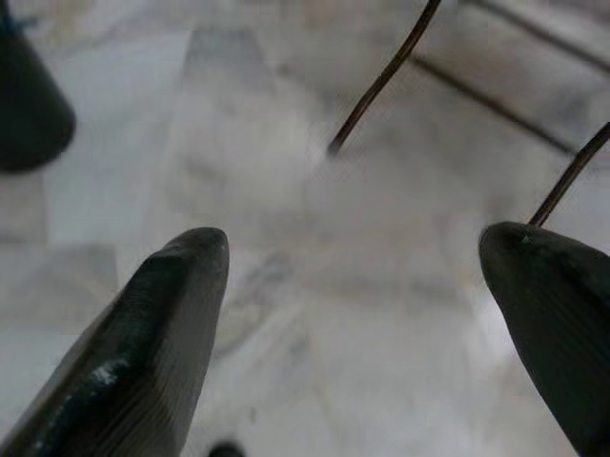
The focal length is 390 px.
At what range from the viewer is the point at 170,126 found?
0.88 metres

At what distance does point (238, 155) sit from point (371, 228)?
1.113 feet

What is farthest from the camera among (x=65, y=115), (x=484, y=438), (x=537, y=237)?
(x=65, y=115)

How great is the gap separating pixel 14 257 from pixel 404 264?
0.83 m

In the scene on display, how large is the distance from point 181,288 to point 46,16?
1193 millimetres

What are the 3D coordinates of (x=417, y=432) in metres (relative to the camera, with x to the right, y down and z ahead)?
(0.210, 0.379, 0.693)

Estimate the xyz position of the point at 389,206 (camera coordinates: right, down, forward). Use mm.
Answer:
(197, -41, 870)

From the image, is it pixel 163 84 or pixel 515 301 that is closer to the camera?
pixel 515 301

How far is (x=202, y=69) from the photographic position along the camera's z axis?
3.049ft

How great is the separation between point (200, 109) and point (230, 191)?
0.22 metres

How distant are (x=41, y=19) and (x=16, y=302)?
0.68 m

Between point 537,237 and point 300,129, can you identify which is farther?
point 300,129

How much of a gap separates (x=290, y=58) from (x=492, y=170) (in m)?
0.56

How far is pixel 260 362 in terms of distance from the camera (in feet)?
2.31

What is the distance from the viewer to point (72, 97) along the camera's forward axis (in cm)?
89.6

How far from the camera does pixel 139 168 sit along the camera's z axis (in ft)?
2.80

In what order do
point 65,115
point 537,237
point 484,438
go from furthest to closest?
point 65,115
point 484,438
point 537,237

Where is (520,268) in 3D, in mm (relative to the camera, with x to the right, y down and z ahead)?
(46, 9, 80)

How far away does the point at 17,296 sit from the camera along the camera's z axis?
798 millimetres

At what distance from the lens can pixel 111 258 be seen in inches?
31.88

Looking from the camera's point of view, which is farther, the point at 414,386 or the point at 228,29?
the point at 228,29

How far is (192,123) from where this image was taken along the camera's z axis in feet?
2.90

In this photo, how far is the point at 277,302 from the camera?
75.4 centimetres
